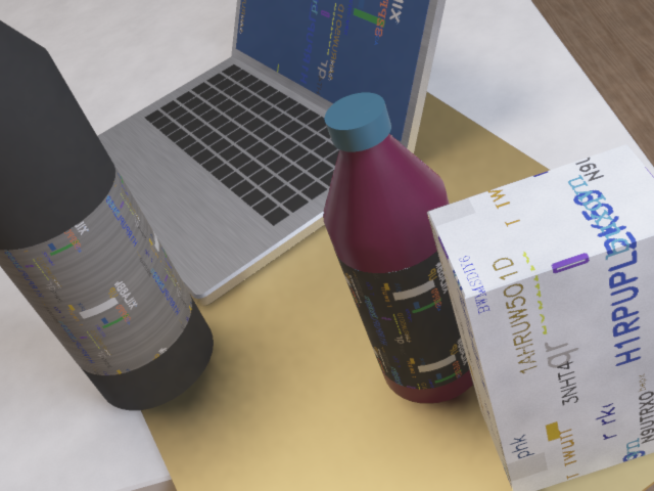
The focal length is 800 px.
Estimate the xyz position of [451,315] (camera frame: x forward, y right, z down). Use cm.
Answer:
(44.3, 6.9, 3.9)

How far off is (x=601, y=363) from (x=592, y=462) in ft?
0.263

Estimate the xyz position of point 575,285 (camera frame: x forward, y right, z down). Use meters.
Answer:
(0.329, 0.103, 0.017)

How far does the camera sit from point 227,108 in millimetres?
787

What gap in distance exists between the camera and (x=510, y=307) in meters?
0.331

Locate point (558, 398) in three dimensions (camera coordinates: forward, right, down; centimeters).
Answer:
(37.6, 10.9, 7.2)

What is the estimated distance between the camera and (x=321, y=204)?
638 millimetres

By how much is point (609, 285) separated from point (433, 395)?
0.566 ft

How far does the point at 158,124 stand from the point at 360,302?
433 mm

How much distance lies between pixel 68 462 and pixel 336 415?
18.6 cm

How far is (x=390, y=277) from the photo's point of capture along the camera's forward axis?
413 millimetres

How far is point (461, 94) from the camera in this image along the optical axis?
718 mm

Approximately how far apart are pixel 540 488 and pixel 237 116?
1.560 ft

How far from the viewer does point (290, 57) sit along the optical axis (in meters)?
0.773

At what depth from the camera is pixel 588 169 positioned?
1.169 ft

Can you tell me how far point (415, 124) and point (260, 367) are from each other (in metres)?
0.234

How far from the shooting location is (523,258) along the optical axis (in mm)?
329

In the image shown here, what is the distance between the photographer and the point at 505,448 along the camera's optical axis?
1.296 feet
